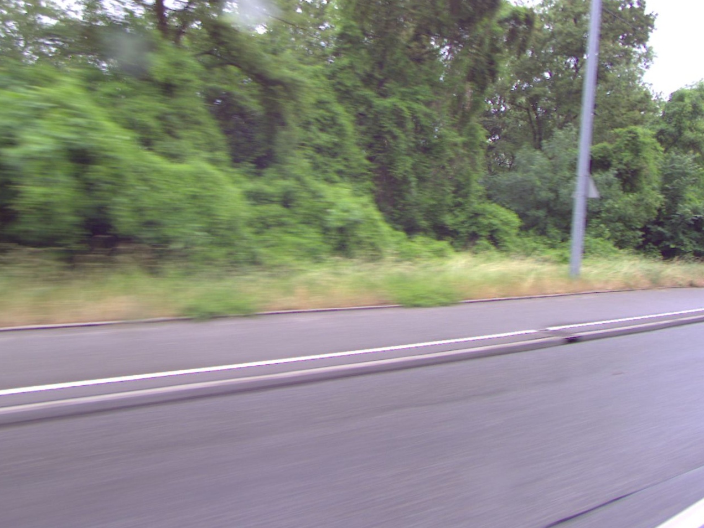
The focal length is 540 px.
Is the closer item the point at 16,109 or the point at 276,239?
the point at 16,109

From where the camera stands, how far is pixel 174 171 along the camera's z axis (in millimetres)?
10349

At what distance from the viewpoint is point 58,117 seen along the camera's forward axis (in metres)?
7.98

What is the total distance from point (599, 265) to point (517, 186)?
9312mm

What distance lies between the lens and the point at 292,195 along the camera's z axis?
45.0 ft

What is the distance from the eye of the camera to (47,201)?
25.6 feet

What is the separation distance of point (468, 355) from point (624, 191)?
24.4 metres

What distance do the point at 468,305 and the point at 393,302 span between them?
152cm

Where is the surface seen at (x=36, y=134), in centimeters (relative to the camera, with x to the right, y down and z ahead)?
(-466, -184, 753)

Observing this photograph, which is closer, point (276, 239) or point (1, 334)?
point (1, 334)

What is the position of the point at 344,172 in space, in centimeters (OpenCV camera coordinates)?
(-32, -331, 2059)

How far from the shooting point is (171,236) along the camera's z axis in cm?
985

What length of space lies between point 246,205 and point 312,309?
4111 mm

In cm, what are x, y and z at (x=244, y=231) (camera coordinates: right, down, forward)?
(-227, -66, 1122)

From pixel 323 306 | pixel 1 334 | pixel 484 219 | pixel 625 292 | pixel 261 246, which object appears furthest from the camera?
pixel 484 219

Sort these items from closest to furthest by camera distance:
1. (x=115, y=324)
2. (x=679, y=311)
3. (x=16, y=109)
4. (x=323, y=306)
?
(x=115, y=324) < (x=16, y=109) < (x=323, y=306) < (x=679, y=311)

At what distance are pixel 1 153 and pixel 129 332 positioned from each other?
3.55 metres

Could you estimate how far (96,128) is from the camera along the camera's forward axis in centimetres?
859

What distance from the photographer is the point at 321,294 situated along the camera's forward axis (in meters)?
10.1

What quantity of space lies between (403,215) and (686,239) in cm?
1526

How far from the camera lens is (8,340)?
5936mm

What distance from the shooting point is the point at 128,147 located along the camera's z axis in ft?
31.4

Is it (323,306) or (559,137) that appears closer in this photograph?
(323,306)
